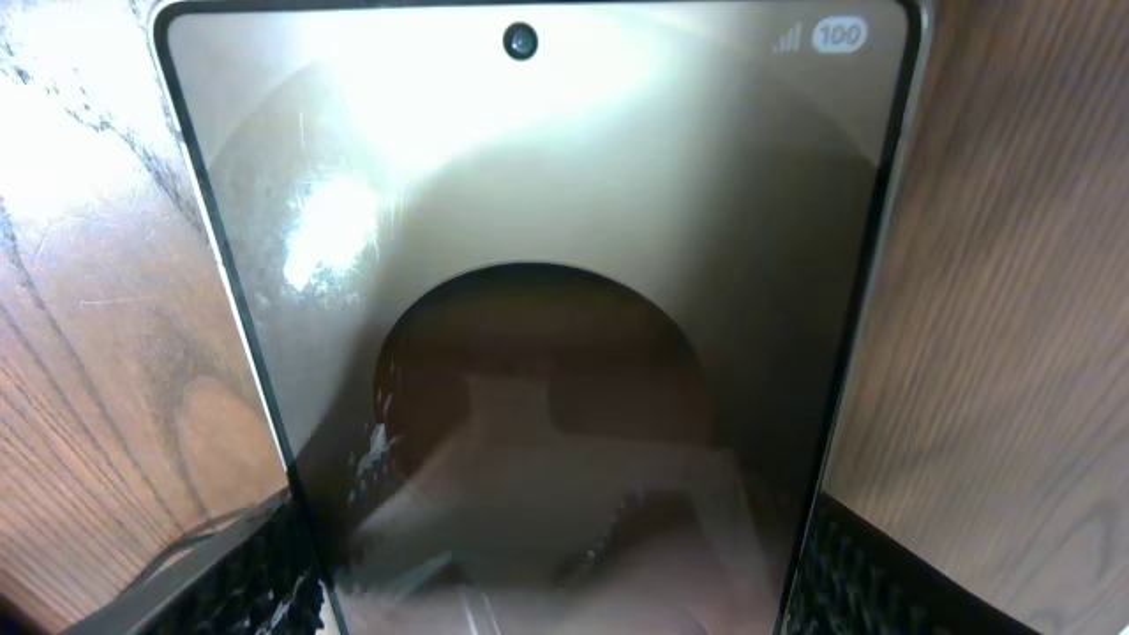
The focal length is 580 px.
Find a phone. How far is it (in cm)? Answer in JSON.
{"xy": [547, 200], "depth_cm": 6.5}
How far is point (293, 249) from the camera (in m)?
0.069
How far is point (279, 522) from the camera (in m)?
0.079
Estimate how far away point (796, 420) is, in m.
0.076
